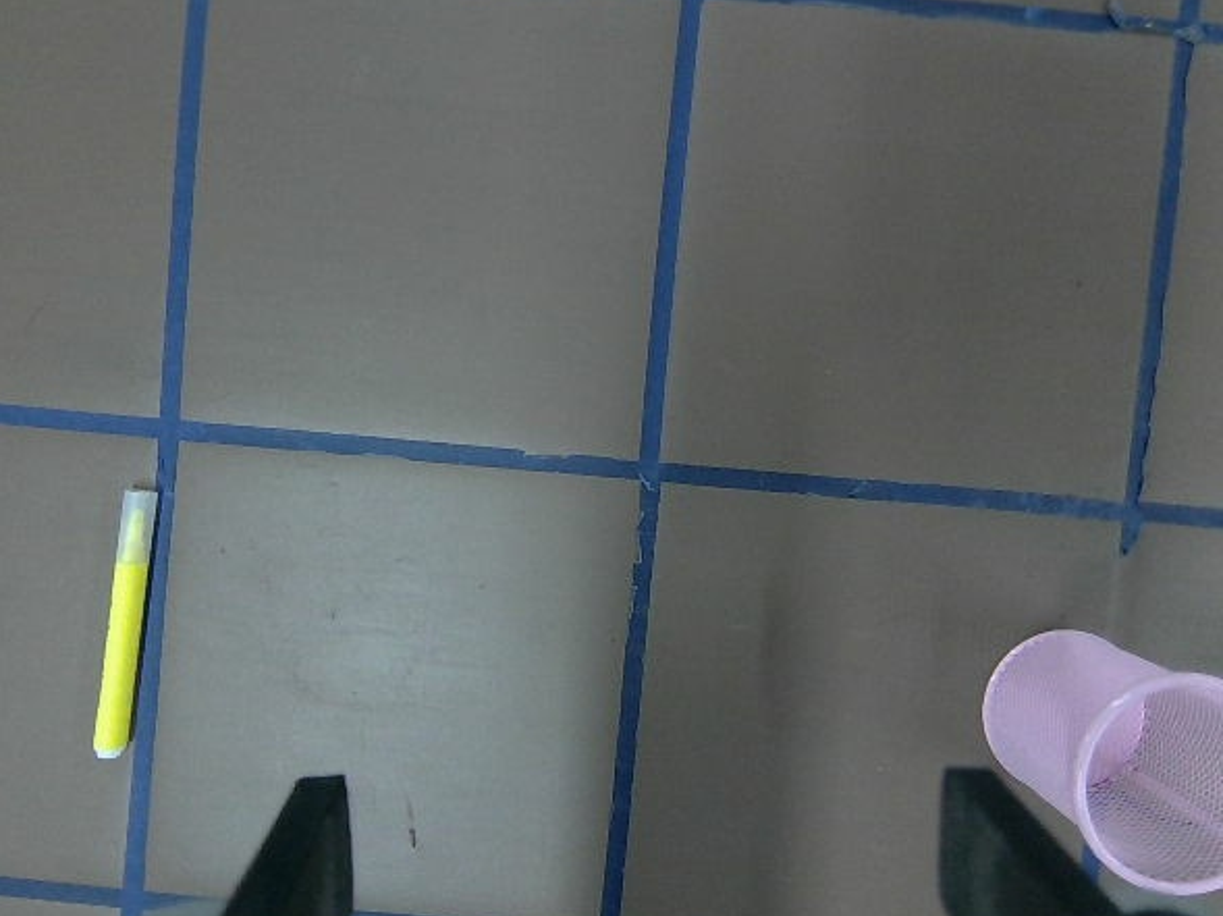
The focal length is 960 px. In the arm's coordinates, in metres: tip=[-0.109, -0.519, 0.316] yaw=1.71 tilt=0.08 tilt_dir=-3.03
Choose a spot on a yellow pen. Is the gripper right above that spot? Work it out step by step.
Yellow pen: at (121, 626)
Going straight down, the gripper lands at: (589, 543)
Gap right in the image: about -0.230 m
Gap up in the image: about -0.039 m
Image right, in the arm's axes = (cos(yaw), sin(yaw)) = (cos(1.71), sin(1.71)) = (-0.139, 0.990)
Image up, in the arm's axes = (-sin(yaw), cos(yaw)) = (-0.990, -0.139)
Move = gap right * image right + gap up * image up = -0.230 * (-0.139, 0.990) + (-0.039) * (-0.990, -0.139) = (0.071, -0.222) m
Target = tip + move = (-0.109, -0.519) + (0.071, -0.222) = (-0.038, -0.741) m
Distance to move = sqrt(0.071^2 + (-0.222)^2) = 0.233 m
Lined up (within 0.02 m)? 0.233 >= 0.02, so no
